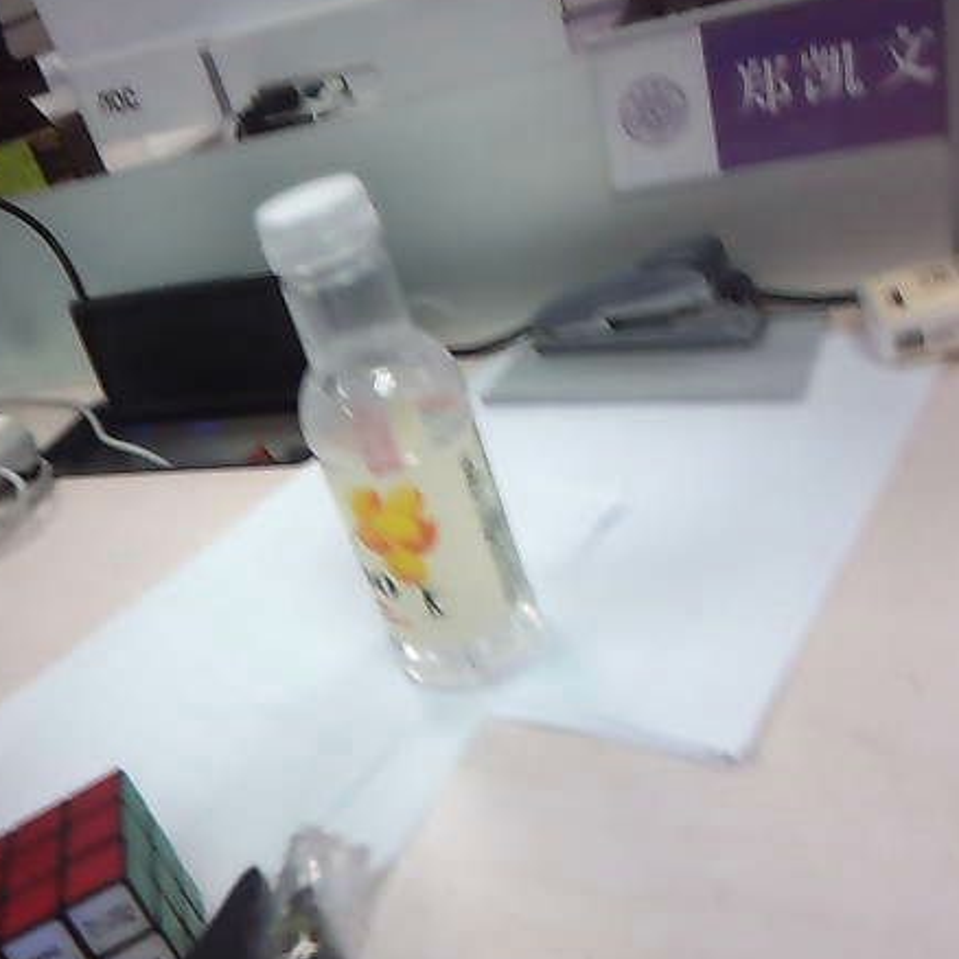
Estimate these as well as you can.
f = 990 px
<question>My fingers vs the cube at <68, 887>: how far apart, left to right (inches)? Roughly is fine. Return JSON. Use signs: + is right.</question>
<answer>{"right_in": -3}</answer>
<question>Does the TCP fall short of the cube at <68, 887> after 10in along its heading? Return JSON.</question>
<answer>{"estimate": false}</answer>
